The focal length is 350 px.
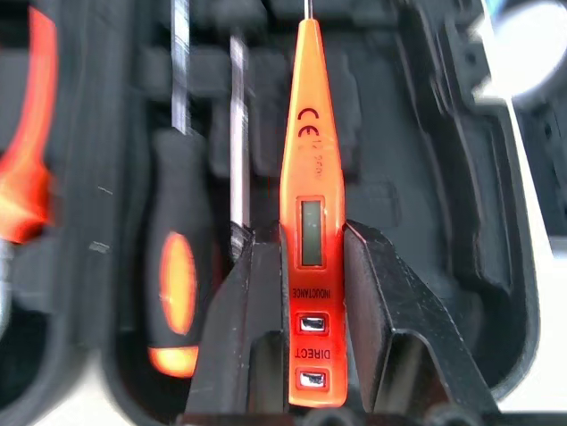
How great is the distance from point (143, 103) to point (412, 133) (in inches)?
4.20

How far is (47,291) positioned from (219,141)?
7.3cm

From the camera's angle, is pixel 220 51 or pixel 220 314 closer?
pixel 220 314

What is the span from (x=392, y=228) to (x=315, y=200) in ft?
0.184

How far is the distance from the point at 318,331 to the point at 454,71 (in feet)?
0.353

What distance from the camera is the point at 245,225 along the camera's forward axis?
11.9 centimetres

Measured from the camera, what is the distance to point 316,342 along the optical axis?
0.090 meters

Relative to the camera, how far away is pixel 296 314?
9.0 cm

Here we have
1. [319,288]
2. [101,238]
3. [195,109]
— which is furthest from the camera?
[195,109]

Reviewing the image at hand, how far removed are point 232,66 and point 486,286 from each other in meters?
0.121

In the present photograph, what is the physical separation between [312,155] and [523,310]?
3.32 inches

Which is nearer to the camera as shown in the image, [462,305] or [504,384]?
[504,384]

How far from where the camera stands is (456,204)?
133 millimetres

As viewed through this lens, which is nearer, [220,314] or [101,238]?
[220,314]

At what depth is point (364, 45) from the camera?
0.155 meters

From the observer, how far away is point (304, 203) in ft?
0.303

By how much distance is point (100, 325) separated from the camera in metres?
0.105

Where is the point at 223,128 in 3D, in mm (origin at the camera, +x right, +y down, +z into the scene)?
(-22, -31, 130)

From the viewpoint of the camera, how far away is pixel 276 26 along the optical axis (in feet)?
0.490

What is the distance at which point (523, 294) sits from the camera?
11.2 cm

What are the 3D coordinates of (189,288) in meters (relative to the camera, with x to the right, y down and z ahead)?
(-0.029, 0.023, 0.108)

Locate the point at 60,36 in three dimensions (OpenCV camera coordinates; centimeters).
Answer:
(-8.3, -6.6, 13.0)

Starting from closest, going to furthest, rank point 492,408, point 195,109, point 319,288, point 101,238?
1. point 492,408
2. point 319,288
3. point 101,238
4. point 195,109
